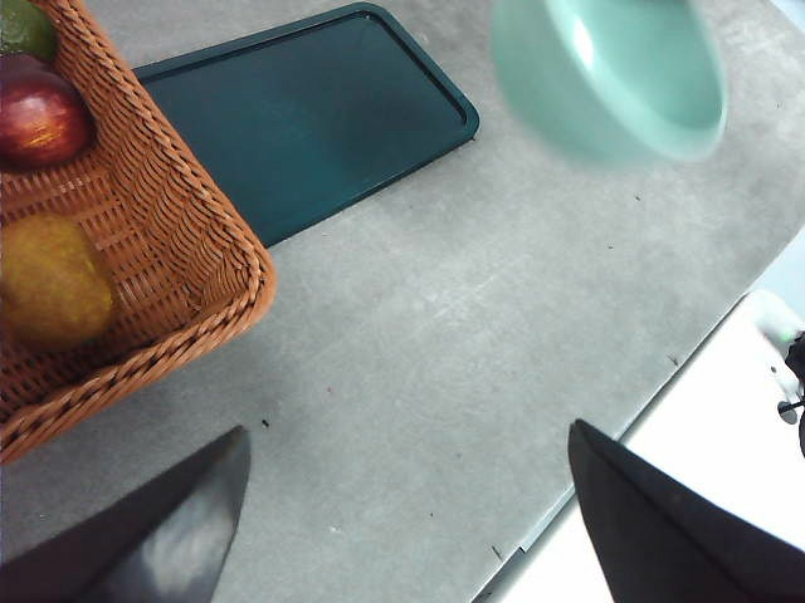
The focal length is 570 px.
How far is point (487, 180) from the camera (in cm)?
48.2
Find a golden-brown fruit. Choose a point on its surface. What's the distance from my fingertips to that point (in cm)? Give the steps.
Where the fingertips would meet: at (416, 439), depth ≈ 12.3 cm
Golden-brown fruit: at (57, 285), depth ≈ 27.8 cm
Forward = object depth - fingertip depth = 27.8 - 12.3 = 15.5 cm
Right of the fingertips ≈ -17.3 cm
Down from the fingertips ≈ -3.8 cm
Total distance = √(forward² + right² + down²) = √(15.5² + (-17.3)² + (-3.8)²) = 23.5 cm
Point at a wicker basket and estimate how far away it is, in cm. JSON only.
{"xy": [194, 273], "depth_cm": 33.9}
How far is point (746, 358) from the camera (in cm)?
48.3
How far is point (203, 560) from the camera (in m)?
0.101
